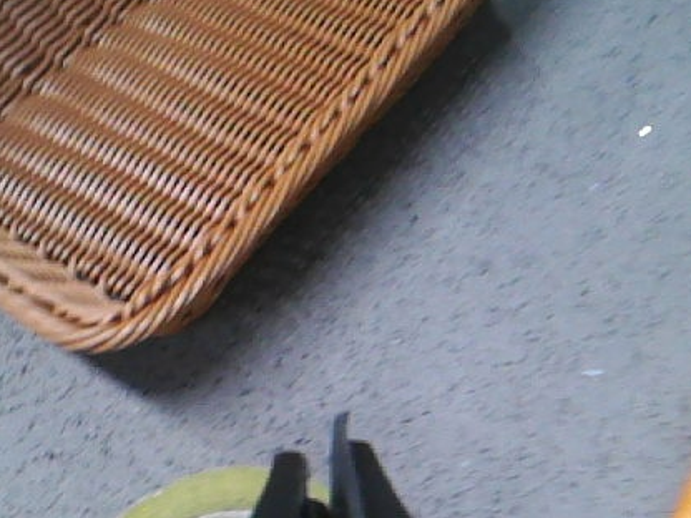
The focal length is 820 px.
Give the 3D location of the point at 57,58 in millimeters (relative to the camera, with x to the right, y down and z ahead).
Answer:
(-162, -112, 460)

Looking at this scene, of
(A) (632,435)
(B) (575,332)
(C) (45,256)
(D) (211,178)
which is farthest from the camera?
(D) (211,178)

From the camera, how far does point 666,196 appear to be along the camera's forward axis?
0.37 meters

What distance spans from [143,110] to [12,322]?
0.436ft

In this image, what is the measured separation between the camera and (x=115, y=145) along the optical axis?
0.42 metres

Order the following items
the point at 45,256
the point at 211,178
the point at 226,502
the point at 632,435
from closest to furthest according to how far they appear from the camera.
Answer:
the point at 226,502 < the point at 632,435 < the point at 45,256 < the point at 211,178

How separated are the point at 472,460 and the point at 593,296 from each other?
0.09 metres

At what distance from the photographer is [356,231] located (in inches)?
14.97

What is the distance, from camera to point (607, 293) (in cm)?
34.7

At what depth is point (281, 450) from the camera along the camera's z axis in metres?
0.32

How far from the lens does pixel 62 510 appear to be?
315 millimetres

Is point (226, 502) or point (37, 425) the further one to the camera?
point (37, 425)

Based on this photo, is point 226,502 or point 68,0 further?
point 68,0

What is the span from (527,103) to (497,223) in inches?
3.05

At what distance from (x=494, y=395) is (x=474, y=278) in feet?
0.19

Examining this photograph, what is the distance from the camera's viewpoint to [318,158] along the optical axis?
32.2cm

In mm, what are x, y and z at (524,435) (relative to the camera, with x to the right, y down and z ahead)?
(68, 67, 313)

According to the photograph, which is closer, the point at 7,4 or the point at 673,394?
the point at 673,394

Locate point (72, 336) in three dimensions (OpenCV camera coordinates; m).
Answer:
(-0.096, 0.027, 0.284)

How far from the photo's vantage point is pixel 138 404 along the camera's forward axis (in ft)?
1.11

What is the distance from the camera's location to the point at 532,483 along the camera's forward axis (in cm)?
30.1

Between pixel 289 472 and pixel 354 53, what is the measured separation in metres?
0.36

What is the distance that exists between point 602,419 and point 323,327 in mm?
117
